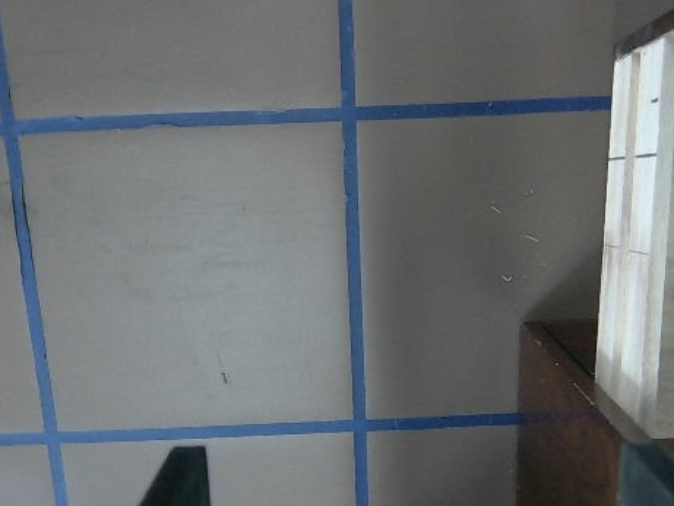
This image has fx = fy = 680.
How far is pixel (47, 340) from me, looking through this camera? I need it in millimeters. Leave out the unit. 516
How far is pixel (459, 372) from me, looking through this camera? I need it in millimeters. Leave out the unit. 512
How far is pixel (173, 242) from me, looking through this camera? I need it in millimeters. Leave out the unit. 503
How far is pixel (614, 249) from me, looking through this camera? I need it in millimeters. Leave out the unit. 397
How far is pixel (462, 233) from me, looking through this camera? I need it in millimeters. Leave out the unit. 496
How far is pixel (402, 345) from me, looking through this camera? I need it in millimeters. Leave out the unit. 510
